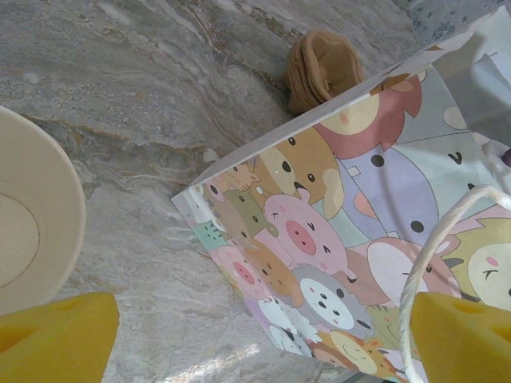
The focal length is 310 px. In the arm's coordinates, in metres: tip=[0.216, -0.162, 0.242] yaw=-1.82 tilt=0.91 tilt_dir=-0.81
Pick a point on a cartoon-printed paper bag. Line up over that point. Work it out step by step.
Cartoon-printed paper bag: pixel (316, 217)
Where the gripper would land: (118, 292)
Gap right in the image ≈ 0.074 m
Gap up in the image ≈ 0.046 m
Image right, in the arm's axes = (cos(yaw), sin(yaw)) = (cos(-1.82), sin(-1.82)) = (-0.247, -0.969)
Image up, in the arm's axes = (-sin(yaw), cos(yaw)) = (0.969, -0.247)
Move = gap right × image right + gap up × image up = 0.074 × (-0.247, -0.969) + 0.046 × (0.969, -0.247) = (0.026, -0.083) m
Target = tip + move = (0.216, -0.162) + (0.026, -0.083) = (0.242, -0.245) m
Distance to move = √(0.026² + (-0.083)²) = 0.087 m
Lined up to begin with (within 0.02 m)? 0.087 ≥ 0.02, so no
